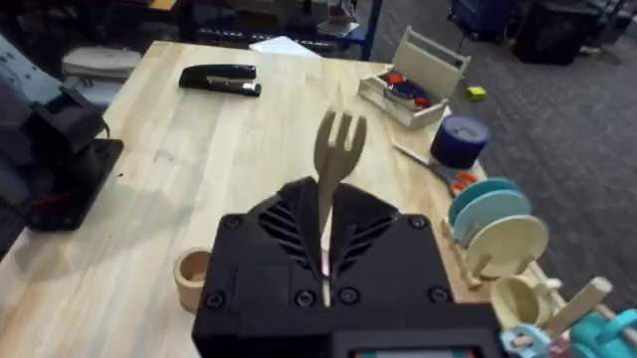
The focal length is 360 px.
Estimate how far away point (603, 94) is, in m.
3.017
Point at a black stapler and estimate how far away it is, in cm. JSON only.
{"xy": [229, 79], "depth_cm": 80.7}
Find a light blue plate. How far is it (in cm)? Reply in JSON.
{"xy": [494, 184], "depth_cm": 52.5}
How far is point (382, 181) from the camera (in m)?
0.674
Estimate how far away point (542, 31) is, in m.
3.035
